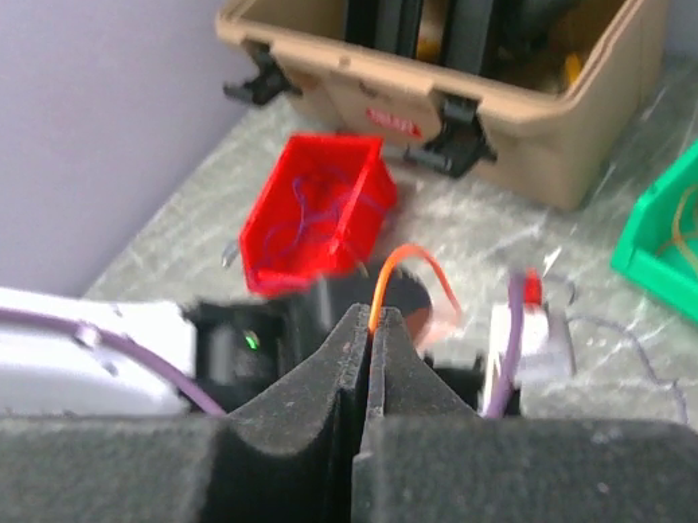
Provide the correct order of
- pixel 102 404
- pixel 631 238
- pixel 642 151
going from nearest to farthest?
pixel 102 404, pixel 631 238, pixel 642 151

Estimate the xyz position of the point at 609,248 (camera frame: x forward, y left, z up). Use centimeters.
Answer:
(52.9, -24.5, 1.2)

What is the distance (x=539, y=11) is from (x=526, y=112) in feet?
0.643

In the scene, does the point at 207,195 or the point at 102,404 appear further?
the point at 207,195

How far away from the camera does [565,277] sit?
0.533 m

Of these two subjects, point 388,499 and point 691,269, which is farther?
point 691,269

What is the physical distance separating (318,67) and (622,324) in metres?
0.370

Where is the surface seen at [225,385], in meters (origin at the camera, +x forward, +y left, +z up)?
(0.341, 0.070, -0.070)

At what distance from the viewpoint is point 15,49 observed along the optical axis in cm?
66.1

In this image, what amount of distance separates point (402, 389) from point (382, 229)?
22.10 inches

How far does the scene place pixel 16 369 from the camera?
296mm

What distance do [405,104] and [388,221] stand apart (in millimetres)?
138

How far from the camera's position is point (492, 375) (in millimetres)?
378

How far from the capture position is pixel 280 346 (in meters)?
0.375

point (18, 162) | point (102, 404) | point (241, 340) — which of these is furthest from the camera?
point (18, 162)

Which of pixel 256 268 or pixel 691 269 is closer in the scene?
pixel 691 269

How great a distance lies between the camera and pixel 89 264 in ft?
2.701

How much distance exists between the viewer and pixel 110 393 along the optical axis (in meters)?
0.315

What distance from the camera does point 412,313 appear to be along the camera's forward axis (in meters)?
0.330

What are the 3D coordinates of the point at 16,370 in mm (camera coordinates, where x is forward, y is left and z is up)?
(296, 160, -52)

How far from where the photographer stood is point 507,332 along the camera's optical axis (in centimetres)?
34.5

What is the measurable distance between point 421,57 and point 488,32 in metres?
0.134

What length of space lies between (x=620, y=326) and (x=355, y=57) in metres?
0.339
